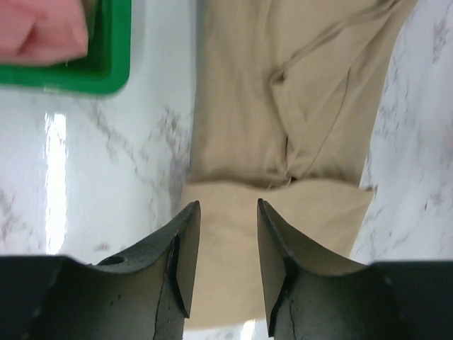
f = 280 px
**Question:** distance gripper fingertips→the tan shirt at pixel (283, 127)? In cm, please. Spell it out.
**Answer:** Eighteen centimetres

